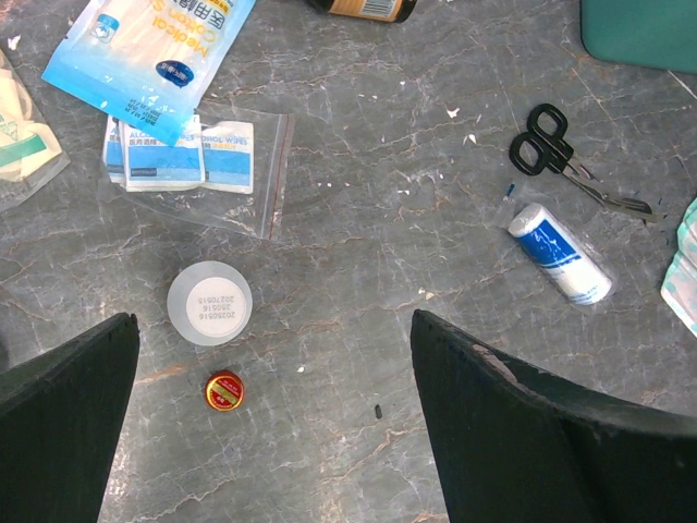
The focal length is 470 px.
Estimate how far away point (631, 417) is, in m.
0.067
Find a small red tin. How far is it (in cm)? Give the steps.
Location: (223, 390)
Opposite edges: (224, 371), (224, 411)
Size in the image = 411 - 371 = 40 px
Actual size ≈ 2.6 cm
Depth = focal length × actual size / size in the image = 470 × 2.6 / 40 = 30.6 cm
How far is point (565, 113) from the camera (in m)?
0.385
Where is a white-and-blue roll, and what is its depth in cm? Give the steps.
Location: (561, 253)
Opposite edges: (519, 210), (600, 300)
Size in the image = √((600 - 519)² + (300 - 210)²) = 121 px
Actual size ≈ 9.0 cm
Depth = focal length × actual size / size in the image = 470 × 9.0 / 121 = 35.0 cm
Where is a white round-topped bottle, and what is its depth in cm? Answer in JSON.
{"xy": [209, 303], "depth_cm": 22.1}
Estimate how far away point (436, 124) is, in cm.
36.1
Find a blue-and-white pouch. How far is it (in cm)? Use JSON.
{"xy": [147, 49], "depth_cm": 30.6}
